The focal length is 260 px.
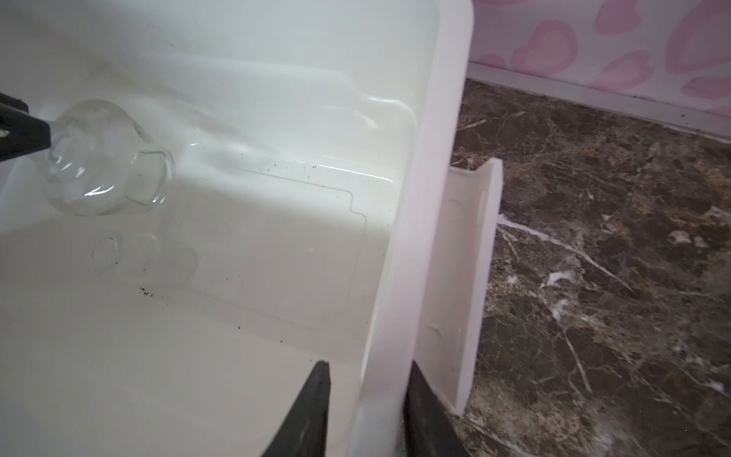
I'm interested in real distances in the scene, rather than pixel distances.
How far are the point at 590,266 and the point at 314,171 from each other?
0.919 feet

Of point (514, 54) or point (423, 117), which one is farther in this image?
point (514, 54)

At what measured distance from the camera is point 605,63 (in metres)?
0.253

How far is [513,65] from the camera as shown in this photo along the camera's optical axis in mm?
291

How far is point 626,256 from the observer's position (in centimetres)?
22.8

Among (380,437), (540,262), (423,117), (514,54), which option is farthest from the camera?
(514,54)

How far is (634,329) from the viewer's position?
0.216 meters

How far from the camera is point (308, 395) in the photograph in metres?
0.073

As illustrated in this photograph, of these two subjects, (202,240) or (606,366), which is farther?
(202,240)

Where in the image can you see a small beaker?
[146, 257]

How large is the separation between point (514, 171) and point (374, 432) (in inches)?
10.27

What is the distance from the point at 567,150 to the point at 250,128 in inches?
12.56

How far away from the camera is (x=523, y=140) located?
0.262 m

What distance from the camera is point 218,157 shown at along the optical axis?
0.302 metres

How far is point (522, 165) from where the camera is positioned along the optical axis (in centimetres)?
25.7

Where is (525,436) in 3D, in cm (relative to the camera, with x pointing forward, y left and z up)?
(21.2, -13.5, -16.1)

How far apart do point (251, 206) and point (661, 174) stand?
0.408 metres

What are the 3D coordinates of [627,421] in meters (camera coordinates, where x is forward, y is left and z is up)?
(0.204, -0.212, -0.144)
